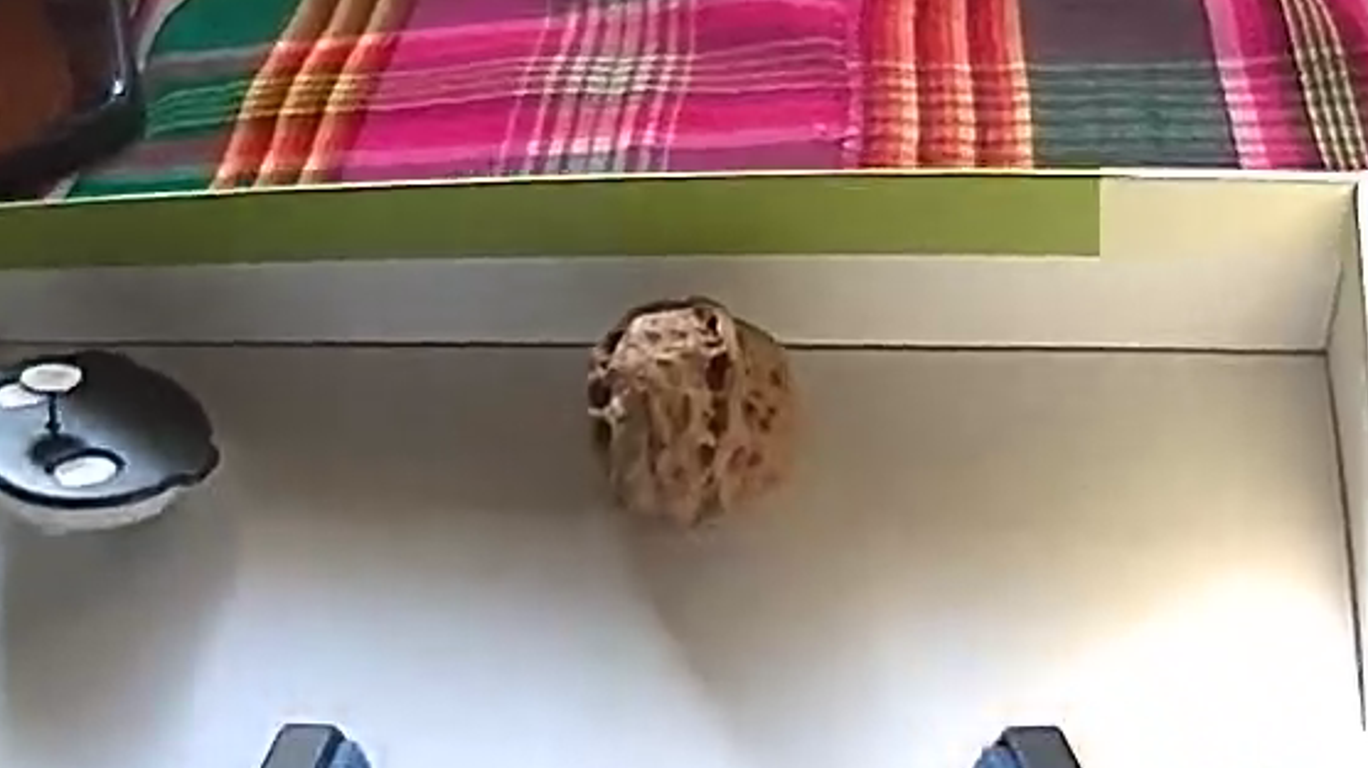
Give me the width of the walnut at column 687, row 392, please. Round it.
about 3cm
